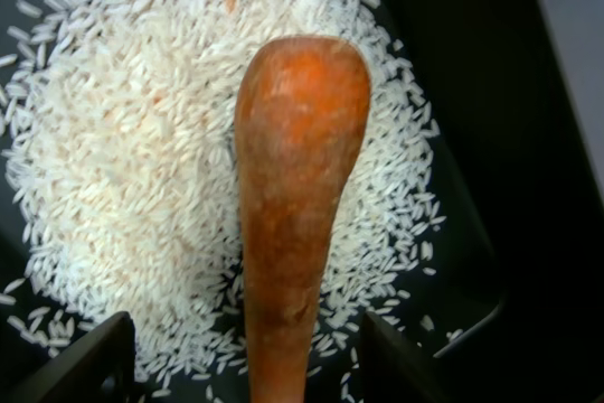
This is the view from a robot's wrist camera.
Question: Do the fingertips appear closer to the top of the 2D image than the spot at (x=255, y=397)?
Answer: yes

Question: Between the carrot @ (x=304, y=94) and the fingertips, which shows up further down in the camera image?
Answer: the fingertips

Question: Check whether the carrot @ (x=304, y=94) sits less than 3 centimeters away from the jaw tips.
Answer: no

